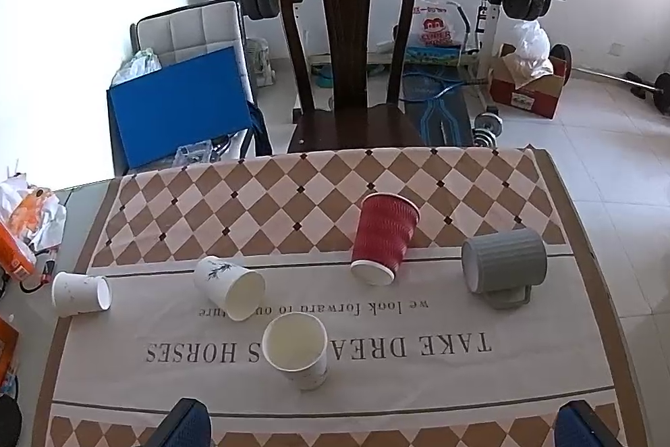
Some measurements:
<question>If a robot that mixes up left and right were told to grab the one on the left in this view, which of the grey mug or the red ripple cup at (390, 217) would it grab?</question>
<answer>The grey mug</answer>
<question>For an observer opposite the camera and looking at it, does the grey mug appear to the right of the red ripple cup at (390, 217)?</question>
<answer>No</answer>
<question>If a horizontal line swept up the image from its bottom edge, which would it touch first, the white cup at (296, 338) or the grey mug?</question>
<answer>The white cup</answer>
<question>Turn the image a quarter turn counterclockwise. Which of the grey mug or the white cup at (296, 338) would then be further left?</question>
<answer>The grey mug</answer>
